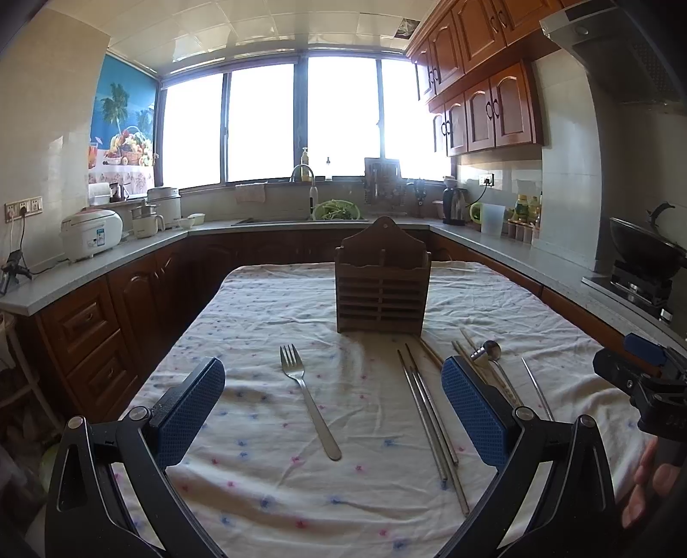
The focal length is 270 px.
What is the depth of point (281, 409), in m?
0.269
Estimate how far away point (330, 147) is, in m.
1.954
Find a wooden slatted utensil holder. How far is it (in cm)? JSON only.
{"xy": [382, 266], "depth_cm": 39.0}
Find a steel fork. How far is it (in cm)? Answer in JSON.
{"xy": [292, 365], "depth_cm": 34.8}
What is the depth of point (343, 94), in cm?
181.7
